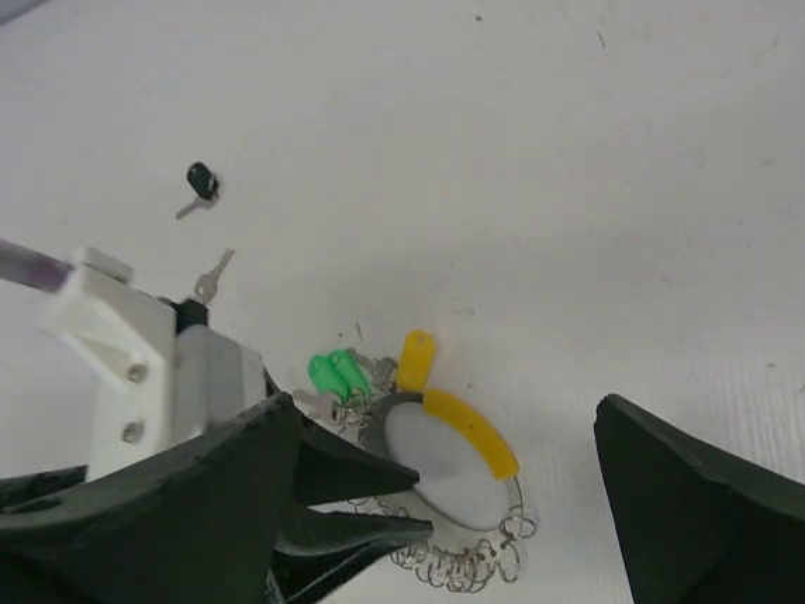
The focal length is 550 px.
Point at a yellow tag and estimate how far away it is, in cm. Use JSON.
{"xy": [420, 348], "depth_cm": 38.3}
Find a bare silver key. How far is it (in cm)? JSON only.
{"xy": [207, 282], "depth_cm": 47.9}
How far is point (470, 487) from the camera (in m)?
0.355
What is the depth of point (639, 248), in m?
0.338
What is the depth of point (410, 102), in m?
0.425
